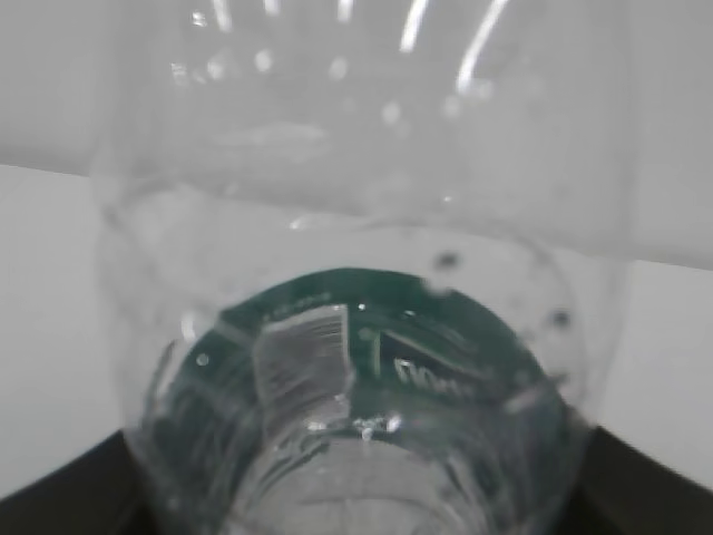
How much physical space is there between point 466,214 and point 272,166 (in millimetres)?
131

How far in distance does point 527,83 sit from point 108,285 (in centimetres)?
25.0

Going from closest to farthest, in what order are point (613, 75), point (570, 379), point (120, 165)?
point (570, 379) → point (613, 75) → point (120, 165)

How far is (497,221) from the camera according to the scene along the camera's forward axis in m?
0.350

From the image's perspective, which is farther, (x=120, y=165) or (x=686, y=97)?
(x=120, y=165)

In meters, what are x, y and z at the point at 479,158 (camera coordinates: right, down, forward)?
(0.074, -0.055, 0.338)

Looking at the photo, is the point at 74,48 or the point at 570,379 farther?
the point at 74,48

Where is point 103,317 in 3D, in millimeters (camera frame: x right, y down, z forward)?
(-117, 32, 252)

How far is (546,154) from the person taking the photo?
328 millimetres

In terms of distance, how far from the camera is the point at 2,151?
41.4 cm

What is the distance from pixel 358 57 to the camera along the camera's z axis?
32.4cm

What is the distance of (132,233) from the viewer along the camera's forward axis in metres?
0.316

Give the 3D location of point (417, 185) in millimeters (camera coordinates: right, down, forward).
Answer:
(37, -40, 350)

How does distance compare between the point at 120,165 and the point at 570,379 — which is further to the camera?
the point at 120,165

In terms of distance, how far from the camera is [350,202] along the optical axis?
35.4 cm

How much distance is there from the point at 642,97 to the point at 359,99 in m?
0.158

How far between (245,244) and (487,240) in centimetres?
14.5

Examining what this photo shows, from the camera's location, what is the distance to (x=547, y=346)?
0.824 ft

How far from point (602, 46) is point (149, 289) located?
0.265 m

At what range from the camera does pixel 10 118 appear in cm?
39.7

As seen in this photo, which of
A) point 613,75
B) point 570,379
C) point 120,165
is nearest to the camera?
point 570,379

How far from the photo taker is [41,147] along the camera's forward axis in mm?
404

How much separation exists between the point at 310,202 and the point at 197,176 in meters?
0.077
